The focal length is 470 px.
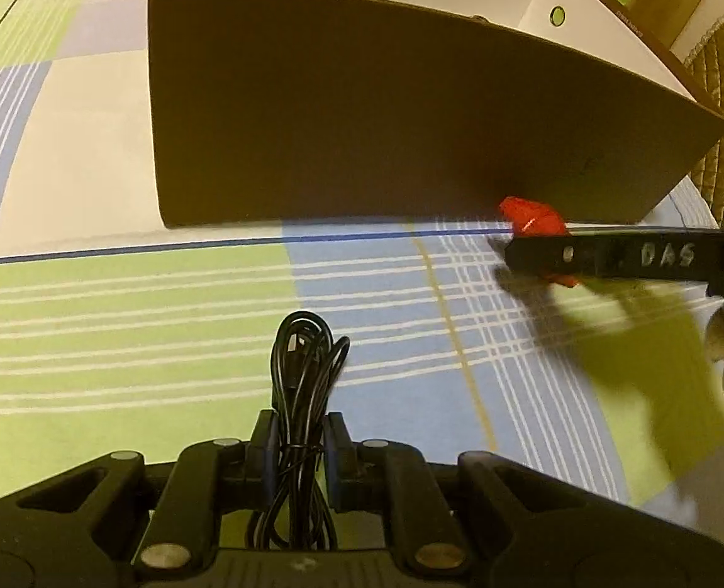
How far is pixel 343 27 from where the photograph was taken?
132mm

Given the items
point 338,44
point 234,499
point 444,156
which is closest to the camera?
point 234,499

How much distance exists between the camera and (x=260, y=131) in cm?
16.6

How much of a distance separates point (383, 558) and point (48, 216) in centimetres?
21.1

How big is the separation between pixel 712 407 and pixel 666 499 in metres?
0.086

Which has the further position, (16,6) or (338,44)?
(16,6)

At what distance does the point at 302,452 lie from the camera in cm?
13.7

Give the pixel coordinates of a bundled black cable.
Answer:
[304,373]

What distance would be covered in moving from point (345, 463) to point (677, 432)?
24.0 cm

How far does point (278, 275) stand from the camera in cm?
20.8

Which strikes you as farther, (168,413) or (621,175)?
(621,175)

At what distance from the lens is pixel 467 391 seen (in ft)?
0.677

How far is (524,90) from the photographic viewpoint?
0.574 feet

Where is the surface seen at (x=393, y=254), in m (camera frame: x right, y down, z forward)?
(0.016, -0.020, 0.234)

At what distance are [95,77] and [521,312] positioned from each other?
29.0cm

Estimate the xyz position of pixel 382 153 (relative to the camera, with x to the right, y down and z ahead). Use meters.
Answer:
(0.009, -0.059, 0.195)

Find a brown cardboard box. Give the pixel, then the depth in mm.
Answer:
(376, 122), 176 mm

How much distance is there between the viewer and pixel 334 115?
167 mm

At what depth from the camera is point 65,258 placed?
0.180 metres

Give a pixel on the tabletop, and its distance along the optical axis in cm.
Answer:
(61, 172), 20.1 cm
